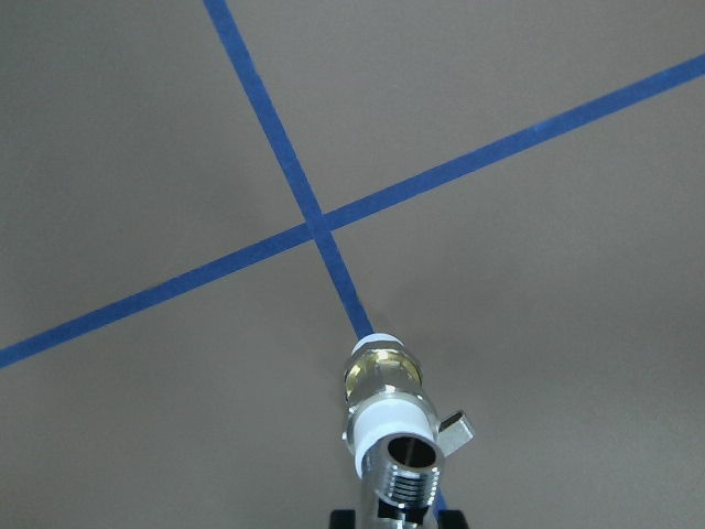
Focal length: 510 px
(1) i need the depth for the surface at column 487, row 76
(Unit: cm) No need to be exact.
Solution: 26 cm
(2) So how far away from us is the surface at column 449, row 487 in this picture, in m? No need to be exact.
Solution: 0.31 m
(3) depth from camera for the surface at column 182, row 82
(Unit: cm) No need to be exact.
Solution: 26 cm
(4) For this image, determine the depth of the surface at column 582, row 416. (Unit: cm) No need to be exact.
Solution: 30 cm
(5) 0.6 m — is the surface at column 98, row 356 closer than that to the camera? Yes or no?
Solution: Yes
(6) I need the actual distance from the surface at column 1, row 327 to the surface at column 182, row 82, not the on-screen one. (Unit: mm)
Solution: 175 mm
